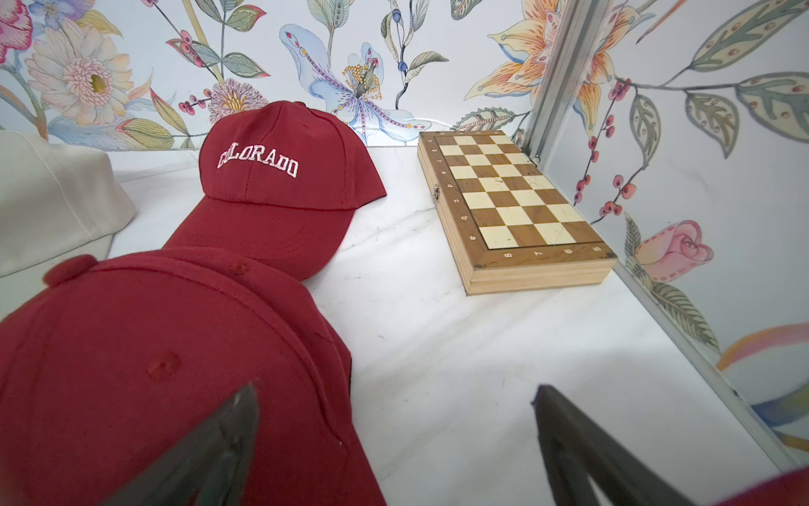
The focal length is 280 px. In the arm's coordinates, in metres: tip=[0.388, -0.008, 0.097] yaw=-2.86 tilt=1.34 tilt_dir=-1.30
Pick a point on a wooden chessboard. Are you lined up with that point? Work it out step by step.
Wooden chessboard: pixel (523, 243)
Spot straight below the gripper: (391, 476)
Offset right in the picture: about 0.109 m
Offset up in the picture: about 0.141 m
Picture right, in the arm's axes = (cos(yaw), sin(yaw)) = (cos(-2.86), sin(-2.86)) = (-0.961, -0.278)
Picture up, in the arm's axes = (-sin(yaw), cos(yaw)) = (0.278, -0.961)
Move = offset right * picture right + offset up * picture up = 0.109 * (-0.961, -0.278) + 0.141 * (0.278, -0.961) = (-0.066, -0.166) m
Goal = tip + move = (0.388, -0.008) + (-0.066, -0.166) = (0.322, -0.174) m
Distance to move = sqrt((-0.066)^2 + (-0.166)^2) = 0.179 m
Lined up (within 0.02 m)? 0.179 >= 0.02, so no
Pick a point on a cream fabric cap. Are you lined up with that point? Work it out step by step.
Cream fabric cap: pixel (65, 204)
Spot straight below the gripper: (391, 476)
Offset right in the picture: about -0.271 m
Offset up in the picture: about 0.154 m
Picture right, in the arm's axes = (cos(yaw), sin(yaw)) = (cos(-2.86), sin(-2.86)) = (-0.961, -0.278)
Picture up, in the arm's axes = (-sin(yaw), cos(yaw)) = (0.278, -0.961)
Move = offset right * picture right + offset up * picture up = -0.271 * (-0.961, -0.278) + 0.154 * (0.278, -0.961) = (0.303, -0.073) m
Goal = tip + move = (0.388, -0.008) + (0.303, -0.073) = (0.691, -0.081) m
Distance to move = sqrt(0.303^2 + (-0.073)^2) = 0.312 m
Lined up (within 0.02 m)? 0.312 >= 0.02, so no
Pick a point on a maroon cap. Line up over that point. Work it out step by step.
Maroon cap: pixel (287, 171)
Spot straight below the gripper: (391, 476)
Offset right in the picture: about -0.098 m
Offset up in the picture: about 0.194 m
Picture right, in the arm's axes = (cos(yaw), sin(yaw)) = (cos(-2.86), sin(-2.86)) = (-0.961, -0.278)
Picture up, in the arm's axes = (-sin(yaw), cos(yaw)) = (0.278, -0.961)
Move = offset right * picture right + offset up * picture up = -0.098 * (-0.961, -0.278) + 0.194 * (0.278, -0.961) = (0.148, -0.159) m
Goal = tip + move = (0.388, -0.008) + (0.148, -0.159) = (0.536, -0.167) m
Distance to move = sqrt(0.148^2 + (-0.159)^2) = 0.217 m
Already lined up (within 0.02 m)? 0.217 >= 0.02, so no
